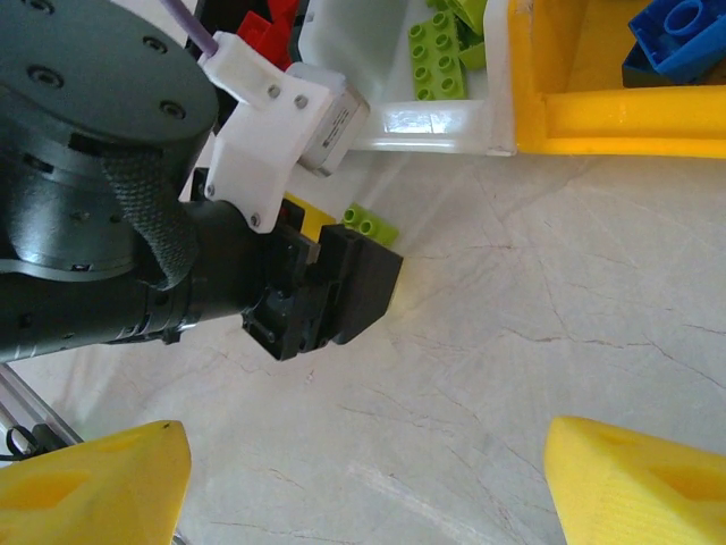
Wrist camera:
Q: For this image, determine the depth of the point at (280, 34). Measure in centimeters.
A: Around 33.5 centimeters.
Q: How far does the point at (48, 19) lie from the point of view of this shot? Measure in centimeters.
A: Around 10.5 centimeters.
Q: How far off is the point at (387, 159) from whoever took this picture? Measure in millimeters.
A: Around 303 millimeters.
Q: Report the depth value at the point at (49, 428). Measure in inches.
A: Around 19.7 inches.
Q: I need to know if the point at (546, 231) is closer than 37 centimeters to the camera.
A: Yes.
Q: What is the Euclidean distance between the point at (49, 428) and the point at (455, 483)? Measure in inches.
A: Around 19.0 inches.
